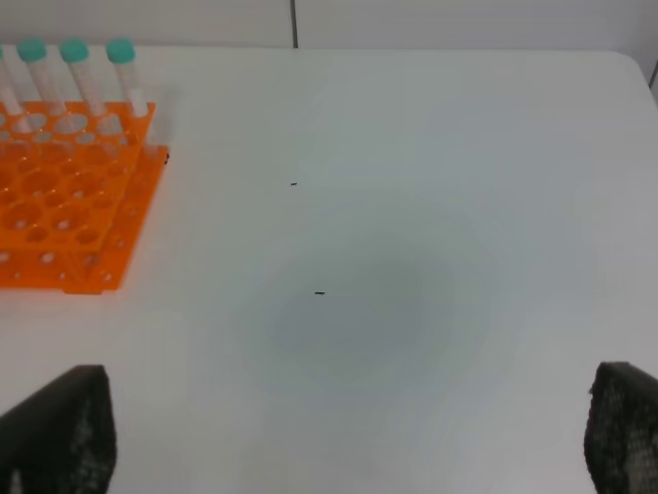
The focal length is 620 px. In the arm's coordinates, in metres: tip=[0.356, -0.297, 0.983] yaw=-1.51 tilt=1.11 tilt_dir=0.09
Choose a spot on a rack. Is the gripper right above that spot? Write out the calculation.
Rack: pixel (62, 206)
Spot straight below the gripper: below the image
Error right in the image ≈ -0.212 m
Error up in the image ≈ 0.277 m
Image right, in the arm's axes = (cos(yaw), sin(yaw)) = (cos(-1.51), sin(-1.51)) = (0.061, -0.998)
Image up, in the arm's axes = (-sin(yaw), cos(yaw)) = (0.998, 0.061)
Move = error right × image right + error up × image up = -0.212 × (0.061, -0.998) + 0.277 × (0.998, 0.061) = (0.264, 0.228) m
Goal = tip + move = (0.356, -0.297) + (0.264, 0.228) = (0.620, -0.069) m
Distance to move = √(0.264² + 0.228²) = 0.349 m
Lined up (within 0.02 m)? 0.349 ≥ 0.02, so no
